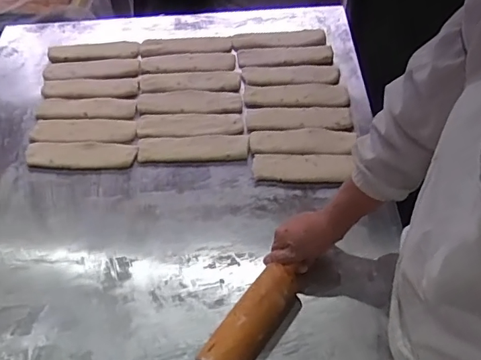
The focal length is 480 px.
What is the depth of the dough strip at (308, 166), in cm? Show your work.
Edges: (251, 168), (353, 168)
Actual size ≈ 17.5 cm
Size in pixels = 353 - 251 = 102 px
Depth = focal length * actual size / size in pixels = 480 * 17.5 / 102 = 82.4 cm
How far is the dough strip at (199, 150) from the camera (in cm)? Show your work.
Edges: (138, 150), (248, 147)
Actual size ≈ 20.1 cm
Size in pixels = sqrt((248 - 138)^2 + (150 - 147)^2) = 110 px
Depth = focal length * actual size / size in pixels = 480 * 20.1 / 110 = 87.7 cm
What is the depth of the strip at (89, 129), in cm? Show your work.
Edges: (31, 130), (135, 131)
Actual size ≈ 19.9 cm
Size in pixels = sqrt((135 - 31)^2 + (131 - 130)^2) = 104 px
Depth = focal length * actual size / size in pixels = 480 * 19.9 / 104 = 91.8 cm
